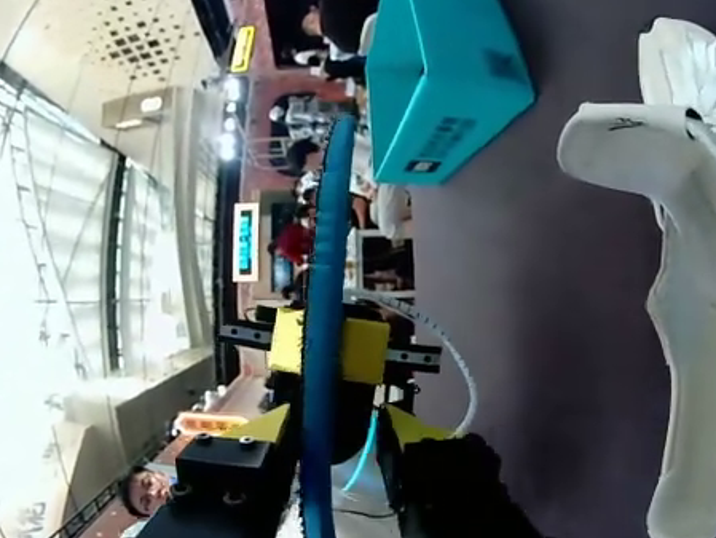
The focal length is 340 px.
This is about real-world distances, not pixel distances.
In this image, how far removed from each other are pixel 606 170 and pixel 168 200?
6.597 m

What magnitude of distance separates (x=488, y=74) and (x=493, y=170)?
16.4 centimetres

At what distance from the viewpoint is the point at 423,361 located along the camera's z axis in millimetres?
197

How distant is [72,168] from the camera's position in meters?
3.941

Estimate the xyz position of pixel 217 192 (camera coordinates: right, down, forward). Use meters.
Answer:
(-2.783, -1.560, 6.193)

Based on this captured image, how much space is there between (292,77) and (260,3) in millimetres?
1795

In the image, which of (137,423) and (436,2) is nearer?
(436,2)

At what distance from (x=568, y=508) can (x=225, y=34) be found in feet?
23.817

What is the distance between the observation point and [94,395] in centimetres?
377.3

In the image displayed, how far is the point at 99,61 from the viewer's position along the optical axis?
383.7 centimetres

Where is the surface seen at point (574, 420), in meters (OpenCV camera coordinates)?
(0.227, 0.152, 0.268)

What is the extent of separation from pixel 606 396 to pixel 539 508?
0.594 ft

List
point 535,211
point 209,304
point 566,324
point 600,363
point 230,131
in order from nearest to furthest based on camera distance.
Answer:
point 600,363 → point 566,324 → point 535,211 → point 230,131 → point 209,304

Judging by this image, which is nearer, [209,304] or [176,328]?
[176,328]

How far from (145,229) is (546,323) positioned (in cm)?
657.2

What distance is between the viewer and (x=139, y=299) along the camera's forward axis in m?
5.404

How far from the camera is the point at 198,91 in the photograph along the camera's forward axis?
17.401 feet

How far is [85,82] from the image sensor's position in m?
3.882

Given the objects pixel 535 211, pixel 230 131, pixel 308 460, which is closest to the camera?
pixel 308 460

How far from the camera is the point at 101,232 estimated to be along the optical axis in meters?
4.676

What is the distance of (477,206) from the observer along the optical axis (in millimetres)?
514

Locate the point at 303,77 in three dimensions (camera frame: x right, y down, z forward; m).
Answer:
(-0.983, -3.677, 5.631)

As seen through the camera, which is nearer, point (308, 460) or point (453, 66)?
point (308, 460)
